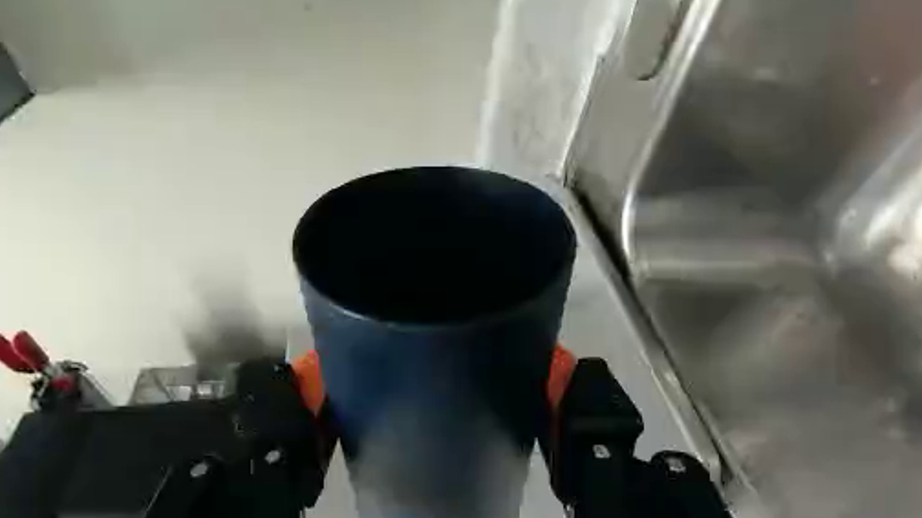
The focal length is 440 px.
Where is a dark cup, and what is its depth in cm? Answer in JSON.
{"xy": [436, 269], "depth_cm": 15.5}
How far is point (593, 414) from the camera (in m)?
0.124
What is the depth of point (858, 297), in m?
0.334
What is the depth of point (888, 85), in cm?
29.3
